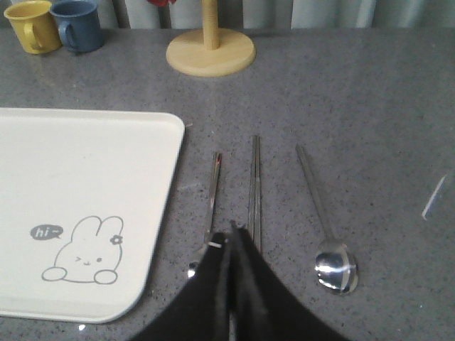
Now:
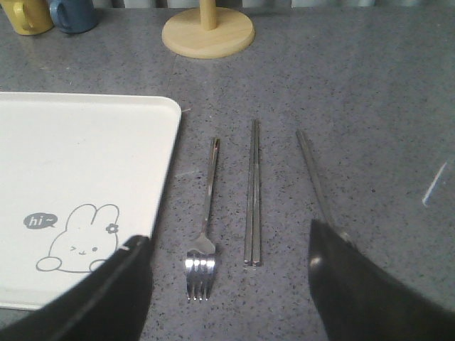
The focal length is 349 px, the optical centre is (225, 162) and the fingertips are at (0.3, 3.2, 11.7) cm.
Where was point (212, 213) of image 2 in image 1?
[214, 225]
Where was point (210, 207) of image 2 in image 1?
[212, 219]
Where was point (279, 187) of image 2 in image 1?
[279, 200]
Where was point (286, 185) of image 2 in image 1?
[287, 198]
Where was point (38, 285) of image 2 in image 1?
[44, 294]
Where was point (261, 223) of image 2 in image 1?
[262, 235]
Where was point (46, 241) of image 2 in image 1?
[52, 251]
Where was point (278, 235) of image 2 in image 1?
[278, 247]
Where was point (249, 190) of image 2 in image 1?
[250, 202]
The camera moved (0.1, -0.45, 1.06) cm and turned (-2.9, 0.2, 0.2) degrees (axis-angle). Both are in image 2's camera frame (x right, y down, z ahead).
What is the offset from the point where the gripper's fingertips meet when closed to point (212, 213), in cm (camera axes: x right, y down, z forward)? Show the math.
Same point in image 1: (214, 225)
Lens distortion: small
Without the rotation = (214, 225) rotated by (2.9, -0.2, -0.2) degrees = (213, 207)
Shift in y = 207 - 213 = -6 px, too small to triangulate
Depth by eye: about 33.8 cm
Right of the camera = (x - centre x) * depth / focal length = (212 - 225) * 33.8 / 349 = -1.3 cm
Down from the camera = (y - centre y) * depth / focal length = (213 - 162) * 33.8 / 349 = 4.9 cm
From the fingertips = (right, down, depth) - fingertips = (-1.3, 4.9, 33.8) - (0.3, 3.2, 11.7) = (-1.6, 1.7, 22.1) cm
Between the fingers? no
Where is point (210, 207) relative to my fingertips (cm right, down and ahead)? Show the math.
Same point in image 1: (212, 219)
Lens distortion: small
Without the rotation = (212, 219) rotated by (2.9, -0.2, -0.2) degrees = (211, 201)
Shift in y = 201 - 207 = -6 px, too small to triangulate
Depth by eye: about 34.2 cm
Right of the camera = (x - centre x) * depth / focal length = (210 - 225) * 34.2 / 349 = -1.5 cm
Down from the camera = (y - centre y) * depth / focal length = (207 - 162) * 34.2 / 349 = 4.4 cm
From the fingertips = (right, down, depth) - fingertips = (-1.5, 4.4, 34.2) - (0.3, 3.2, 11.7) = (-1.8, 1.2, 22.5) cm
Between the fingers? no
